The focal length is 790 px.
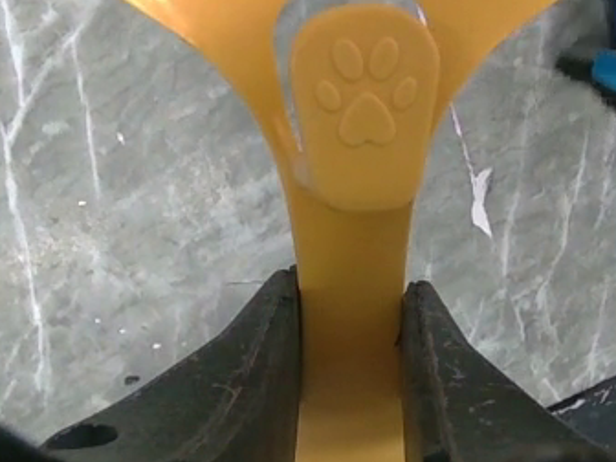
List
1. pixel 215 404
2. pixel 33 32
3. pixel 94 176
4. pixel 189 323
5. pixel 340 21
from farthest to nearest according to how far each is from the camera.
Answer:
1. pixel 189 323
2. pixel 94 176
3. pixel 33 32
4. pixel 340 21
5. pixel 215 404

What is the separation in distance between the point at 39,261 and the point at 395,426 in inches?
8.38

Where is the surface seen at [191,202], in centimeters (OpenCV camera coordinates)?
(-4.5, -1.1, 31.9)

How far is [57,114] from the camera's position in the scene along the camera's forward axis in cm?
29.7

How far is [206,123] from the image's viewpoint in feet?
1.010

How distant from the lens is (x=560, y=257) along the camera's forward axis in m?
0.357

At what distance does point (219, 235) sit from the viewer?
326mm

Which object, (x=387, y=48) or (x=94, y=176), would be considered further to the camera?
(x=94, y=176)

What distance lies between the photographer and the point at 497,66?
0.318 m

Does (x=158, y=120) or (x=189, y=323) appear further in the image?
(x=189, y=323)

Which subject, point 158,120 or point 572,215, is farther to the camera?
point 572,215

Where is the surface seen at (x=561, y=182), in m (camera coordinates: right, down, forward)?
(0.114, -0.022, 0.343)

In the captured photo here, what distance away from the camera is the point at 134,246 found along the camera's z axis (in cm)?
32.1

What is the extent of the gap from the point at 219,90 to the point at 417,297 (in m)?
0.193

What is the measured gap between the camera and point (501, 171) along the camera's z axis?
0.336m

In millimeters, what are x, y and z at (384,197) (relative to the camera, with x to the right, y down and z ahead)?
(12, -5, 123)

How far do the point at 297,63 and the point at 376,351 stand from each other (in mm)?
51

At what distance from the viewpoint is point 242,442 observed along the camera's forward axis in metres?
0.090

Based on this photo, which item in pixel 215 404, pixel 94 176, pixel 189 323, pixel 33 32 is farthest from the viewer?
pixel 189 323

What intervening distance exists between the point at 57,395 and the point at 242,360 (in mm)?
260

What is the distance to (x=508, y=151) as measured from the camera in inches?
13.11

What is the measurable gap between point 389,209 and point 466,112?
21.0 cm

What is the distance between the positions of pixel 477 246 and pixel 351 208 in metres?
0.234
